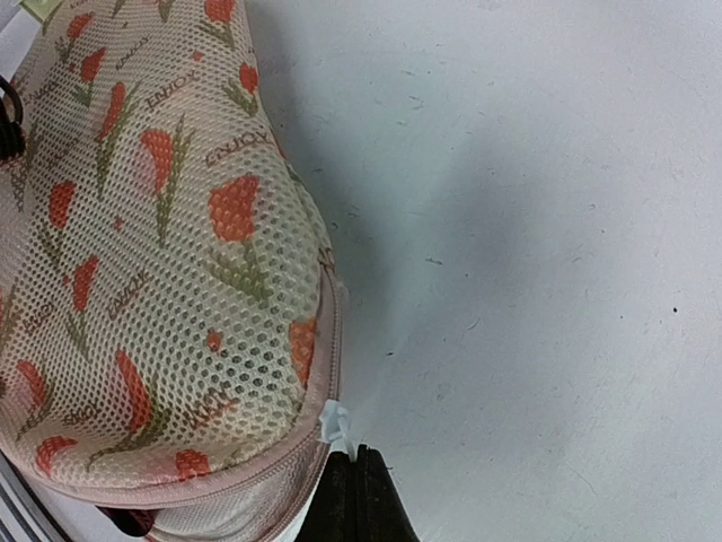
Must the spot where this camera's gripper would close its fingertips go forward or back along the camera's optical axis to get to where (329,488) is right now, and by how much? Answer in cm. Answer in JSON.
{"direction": "back", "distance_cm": 2.0}

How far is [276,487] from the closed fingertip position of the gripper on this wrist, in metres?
0.027

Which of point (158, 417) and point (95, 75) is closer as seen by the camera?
point (158, 417)

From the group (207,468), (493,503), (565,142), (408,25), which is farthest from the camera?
(408,25)

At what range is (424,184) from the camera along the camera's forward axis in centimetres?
17.3

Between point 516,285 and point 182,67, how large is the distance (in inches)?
6.47

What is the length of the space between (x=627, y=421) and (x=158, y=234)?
0.662 ft

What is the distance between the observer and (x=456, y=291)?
0.160 metres

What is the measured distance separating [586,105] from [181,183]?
20.1cm

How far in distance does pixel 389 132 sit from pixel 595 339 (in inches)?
5.38

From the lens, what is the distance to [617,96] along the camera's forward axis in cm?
17.1

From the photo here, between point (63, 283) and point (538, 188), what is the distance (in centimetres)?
21.1

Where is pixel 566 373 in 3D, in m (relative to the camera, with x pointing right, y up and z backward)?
(0.092, -0.043, -0.145)

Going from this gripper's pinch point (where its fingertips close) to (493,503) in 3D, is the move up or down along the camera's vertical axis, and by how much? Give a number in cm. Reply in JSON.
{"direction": "down", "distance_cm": 4.6}

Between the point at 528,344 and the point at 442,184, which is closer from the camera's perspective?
the point at 528,344

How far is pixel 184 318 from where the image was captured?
98mm

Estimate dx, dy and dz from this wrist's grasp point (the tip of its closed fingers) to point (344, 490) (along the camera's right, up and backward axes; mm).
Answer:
(-2, 5, 20)

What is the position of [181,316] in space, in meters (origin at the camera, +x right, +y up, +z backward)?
(-0.047, -0.012, -0.098)

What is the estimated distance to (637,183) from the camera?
158mm

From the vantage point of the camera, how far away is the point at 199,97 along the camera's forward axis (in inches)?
4.79

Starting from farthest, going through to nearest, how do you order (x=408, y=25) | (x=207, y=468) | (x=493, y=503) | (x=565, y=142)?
(x=408, y=25) > (x=565, y=142) > (x=493, y=503) > (x=207, y=468)

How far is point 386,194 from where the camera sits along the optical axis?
174mm

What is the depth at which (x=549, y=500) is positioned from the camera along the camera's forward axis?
133 millimetres

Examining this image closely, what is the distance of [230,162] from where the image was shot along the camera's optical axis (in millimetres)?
108

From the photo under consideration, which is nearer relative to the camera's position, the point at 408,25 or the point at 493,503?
the point at 493,503

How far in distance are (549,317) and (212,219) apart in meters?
0.137

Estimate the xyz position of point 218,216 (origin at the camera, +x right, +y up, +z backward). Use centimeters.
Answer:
(-3.7, 1.5, -10.2)
